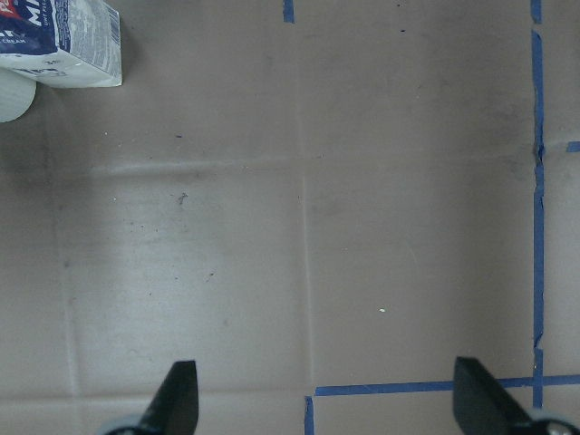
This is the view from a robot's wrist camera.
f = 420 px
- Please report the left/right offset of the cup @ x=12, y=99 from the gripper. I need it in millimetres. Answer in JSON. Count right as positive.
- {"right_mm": -274}
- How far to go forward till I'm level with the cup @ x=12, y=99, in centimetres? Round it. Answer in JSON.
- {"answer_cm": 25}
